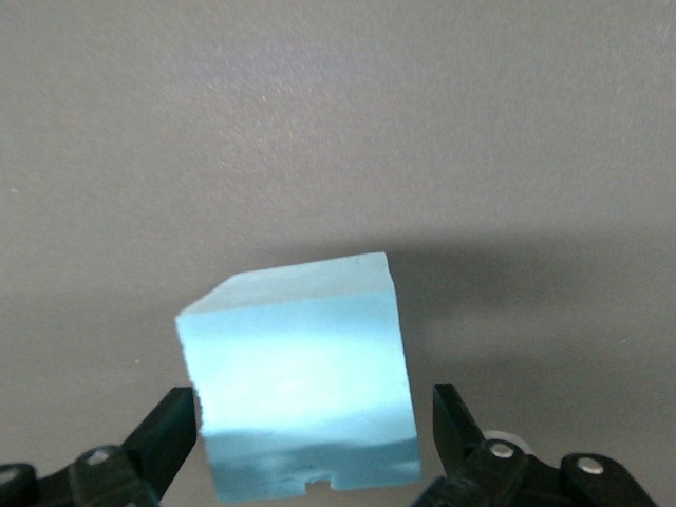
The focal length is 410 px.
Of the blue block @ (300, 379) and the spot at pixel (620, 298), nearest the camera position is the blue block @ (300, 379).
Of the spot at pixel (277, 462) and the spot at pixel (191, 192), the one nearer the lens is the spot at pixel (277, 462).
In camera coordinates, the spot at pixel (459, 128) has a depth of 15.7 centimeters.
